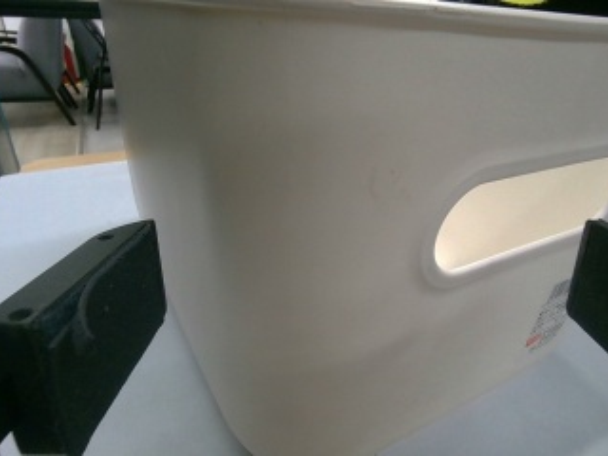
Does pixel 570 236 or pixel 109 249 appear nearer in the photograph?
pixel 109 249

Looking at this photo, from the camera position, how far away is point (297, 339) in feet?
0.356

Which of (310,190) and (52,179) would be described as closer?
(310,190)

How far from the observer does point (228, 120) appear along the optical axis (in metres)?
0.072

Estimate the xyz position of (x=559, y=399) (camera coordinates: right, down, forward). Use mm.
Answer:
(124, 83, 193)

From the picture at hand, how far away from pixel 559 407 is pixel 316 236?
172 mm

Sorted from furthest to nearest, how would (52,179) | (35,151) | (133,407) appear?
(35,151), (52,179), (133,407)

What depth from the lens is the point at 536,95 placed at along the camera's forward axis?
86mm

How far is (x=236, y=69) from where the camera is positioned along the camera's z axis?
68 millimetres

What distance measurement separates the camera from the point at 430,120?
0.307ft

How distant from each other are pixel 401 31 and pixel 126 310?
6.9 centimetres

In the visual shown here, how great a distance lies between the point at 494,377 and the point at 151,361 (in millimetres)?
171

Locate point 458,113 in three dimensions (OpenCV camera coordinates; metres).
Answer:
(0.035, -0.026, 0.093)

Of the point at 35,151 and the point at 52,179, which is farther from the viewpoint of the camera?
the point at 35,151

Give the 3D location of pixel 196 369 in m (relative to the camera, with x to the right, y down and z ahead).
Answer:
(-0.054, 0.071, 0.210)

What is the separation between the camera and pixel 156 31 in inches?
3.42

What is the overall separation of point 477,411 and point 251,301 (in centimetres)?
15.6

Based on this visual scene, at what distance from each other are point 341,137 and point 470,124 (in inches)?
1.21

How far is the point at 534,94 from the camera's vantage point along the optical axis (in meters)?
0.085

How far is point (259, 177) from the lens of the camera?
8.7 cm

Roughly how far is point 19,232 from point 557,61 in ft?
1.195

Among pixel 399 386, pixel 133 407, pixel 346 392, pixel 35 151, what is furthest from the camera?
pixel 35 151

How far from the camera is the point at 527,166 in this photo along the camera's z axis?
0.096 metres
